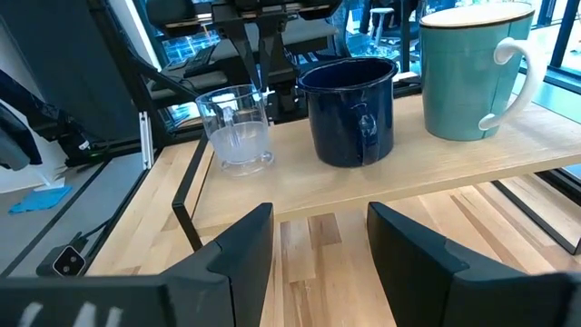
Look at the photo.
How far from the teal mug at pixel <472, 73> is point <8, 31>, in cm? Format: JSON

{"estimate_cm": 328.5}

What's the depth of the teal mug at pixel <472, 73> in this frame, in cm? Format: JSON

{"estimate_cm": 26.9}

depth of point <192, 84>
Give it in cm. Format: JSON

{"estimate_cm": 109.4}

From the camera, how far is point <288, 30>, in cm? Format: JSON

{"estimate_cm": 123.4}

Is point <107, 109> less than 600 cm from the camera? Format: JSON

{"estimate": true}

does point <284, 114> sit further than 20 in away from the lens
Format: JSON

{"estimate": true}

